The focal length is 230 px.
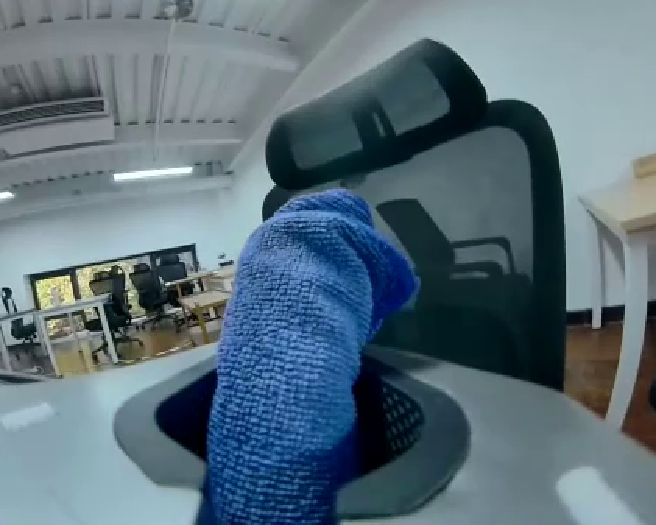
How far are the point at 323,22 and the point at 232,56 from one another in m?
0.920

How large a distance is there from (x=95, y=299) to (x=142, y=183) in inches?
100.97

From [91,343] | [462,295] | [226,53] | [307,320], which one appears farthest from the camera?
[91,343]

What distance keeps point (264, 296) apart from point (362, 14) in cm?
240.4

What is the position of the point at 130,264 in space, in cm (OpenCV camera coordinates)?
(-367.5, 15.1, 350.3)

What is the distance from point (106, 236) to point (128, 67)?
3.161 meters

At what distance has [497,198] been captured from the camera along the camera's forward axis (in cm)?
28.4

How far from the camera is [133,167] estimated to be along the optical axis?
9.958ft

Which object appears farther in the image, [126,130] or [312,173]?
[126,130]

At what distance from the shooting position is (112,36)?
78.9 cm

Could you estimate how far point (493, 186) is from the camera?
286 mm

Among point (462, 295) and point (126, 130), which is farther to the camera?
point (126, 130)

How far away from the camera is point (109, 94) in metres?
1.485

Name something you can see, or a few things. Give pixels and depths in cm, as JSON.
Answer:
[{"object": "cloth", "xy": [296, 380], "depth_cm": 5.6}]

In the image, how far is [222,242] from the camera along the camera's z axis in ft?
15.050

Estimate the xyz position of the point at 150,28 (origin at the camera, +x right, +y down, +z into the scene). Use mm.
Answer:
(-1352, -1825, 957)

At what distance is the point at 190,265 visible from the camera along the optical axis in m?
4.244

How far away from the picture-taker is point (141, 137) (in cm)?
223.6
